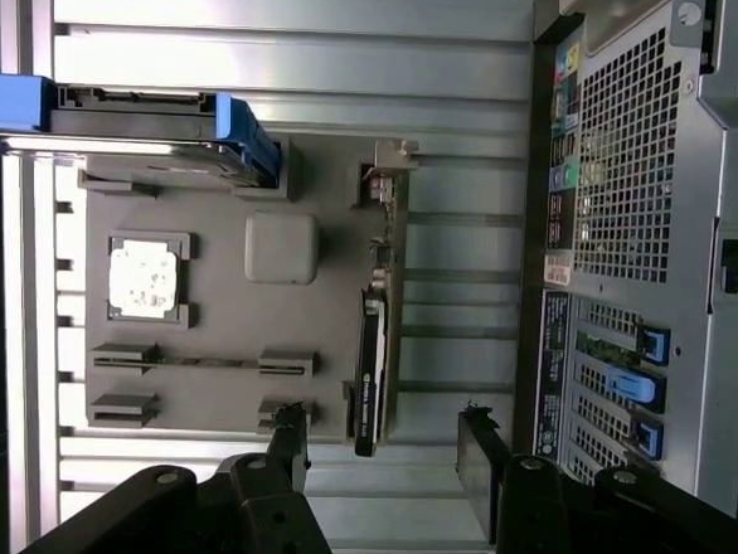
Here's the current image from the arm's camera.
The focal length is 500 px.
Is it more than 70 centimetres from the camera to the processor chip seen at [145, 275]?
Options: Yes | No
No
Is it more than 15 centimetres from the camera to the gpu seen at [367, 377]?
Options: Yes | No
Yes
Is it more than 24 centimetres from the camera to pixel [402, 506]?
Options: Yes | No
Yes
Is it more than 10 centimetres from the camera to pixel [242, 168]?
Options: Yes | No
Yes
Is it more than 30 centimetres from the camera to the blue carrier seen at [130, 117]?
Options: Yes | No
No
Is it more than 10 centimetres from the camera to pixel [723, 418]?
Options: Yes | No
Yes
